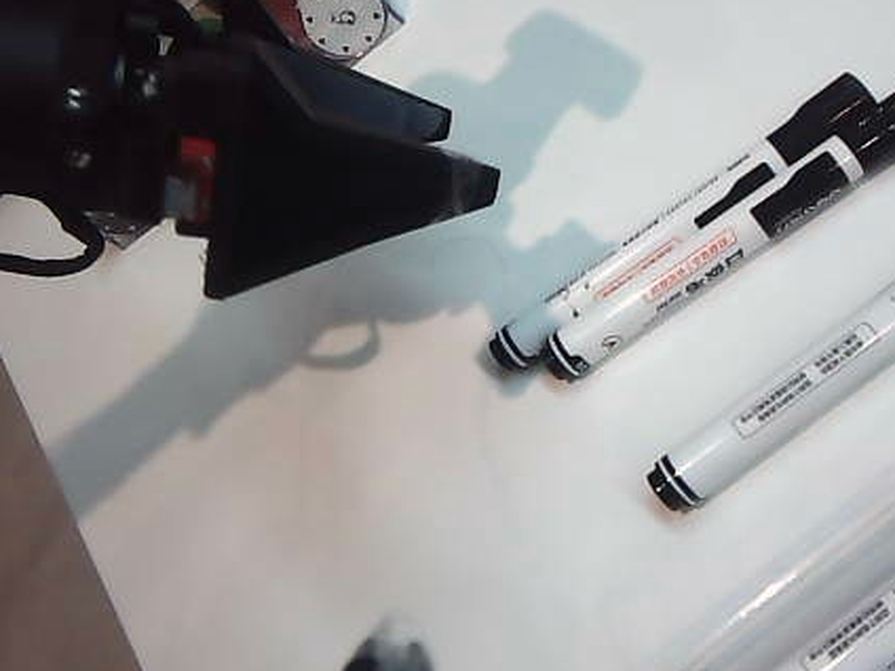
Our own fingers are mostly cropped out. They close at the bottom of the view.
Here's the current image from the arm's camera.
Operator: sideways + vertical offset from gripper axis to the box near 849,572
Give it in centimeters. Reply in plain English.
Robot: The sideways and vertical offset from the gripper's axis to the box near 849,572 is 9.9 centimeters right and 10.6 centimeters down.
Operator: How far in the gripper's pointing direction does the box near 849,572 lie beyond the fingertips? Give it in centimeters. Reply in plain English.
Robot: Counting only the direction the gripper points, the box near 849,572 is ahead of the jaw tips by 10.9 centimeters.
